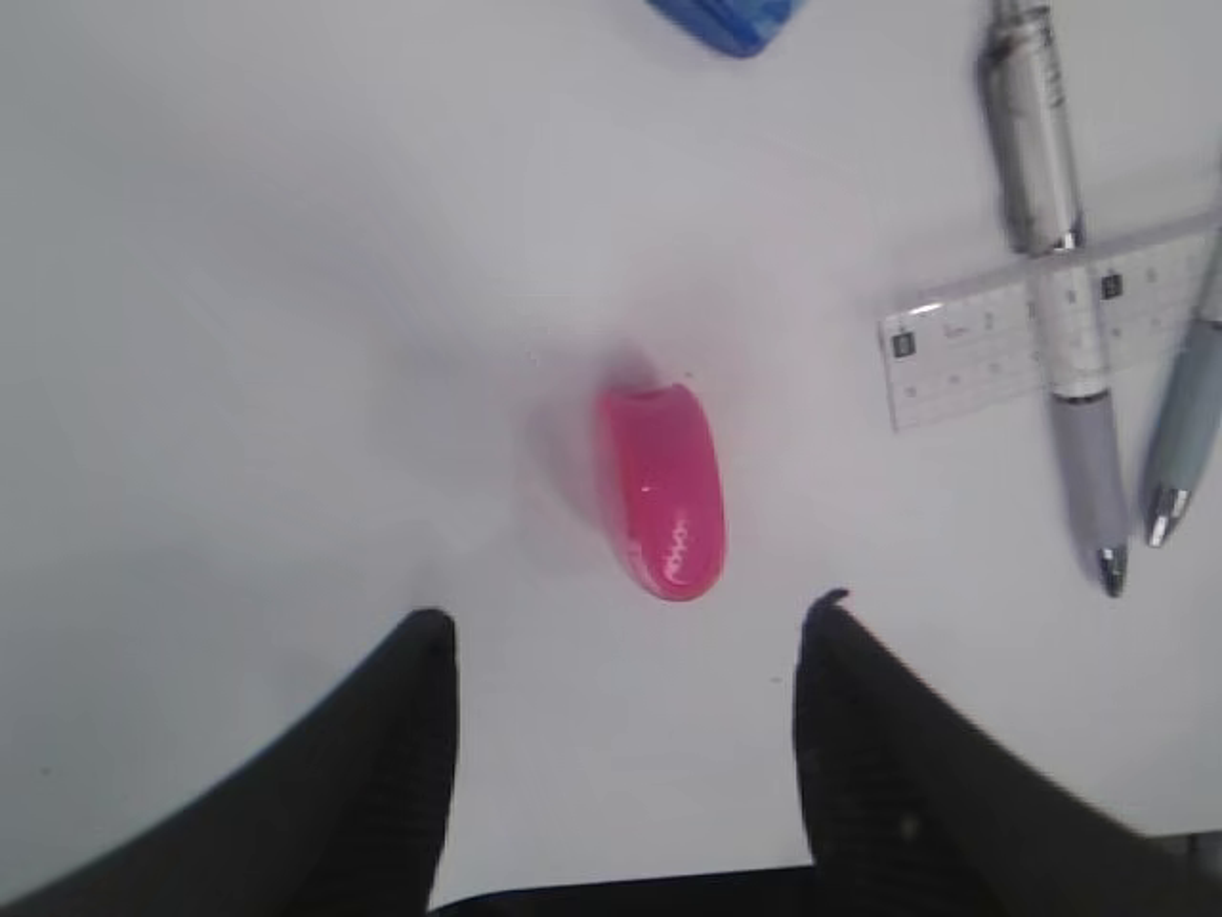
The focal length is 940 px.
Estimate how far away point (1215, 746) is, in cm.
26.1
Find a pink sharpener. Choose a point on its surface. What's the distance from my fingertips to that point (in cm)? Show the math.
Where the fingertips would meet: at (629, 674), depth ≈ 12.0 cm
Pink sharpener: at (663, 511), depth ≈ 16.8 cm
Forward = object depth - fingertip depth = 16.8 - 12.0 = 4.8 cm
Right of the fingertips ≈ 0.7 cm
Down from the fingertips ≈ -1.7 cm
Distance = sqrt(forward^2 + right^2 + down^2) = sqrt(4.8^2 + 0.7^2 + (-1.7)^2) = 5.1 cm
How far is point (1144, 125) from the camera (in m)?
0.211
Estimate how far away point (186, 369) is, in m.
0.179
